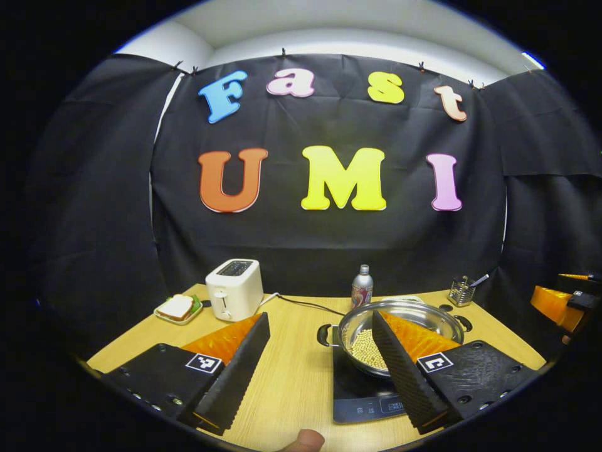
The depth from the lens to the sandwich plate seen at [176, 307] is 46.4 cm.
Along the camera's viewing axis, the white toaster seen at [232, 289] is 46.5 cm out.
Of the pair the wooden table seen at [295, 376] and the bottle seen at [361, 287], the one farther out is the bottle.
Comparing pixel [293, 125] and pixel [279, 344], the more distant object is pixel [293, 125].
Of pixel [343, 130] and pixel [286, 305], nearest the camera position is pixel [286, 305].
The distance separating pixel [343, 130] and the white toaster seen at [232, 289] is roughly 76.6 cm.
